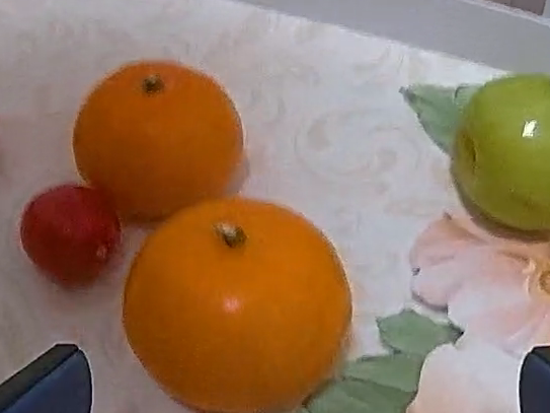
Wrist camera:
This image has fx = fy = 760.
The distance from the camera to the small red fruit seen at (67, 227) is 228 millimetres.
For the small red fruit seen at (67, 227), the width is 32 millimetres.
Of the small orange seen at (236, 305) and the green apple seen at (529, 145), the more remote from the camera is the green apple.
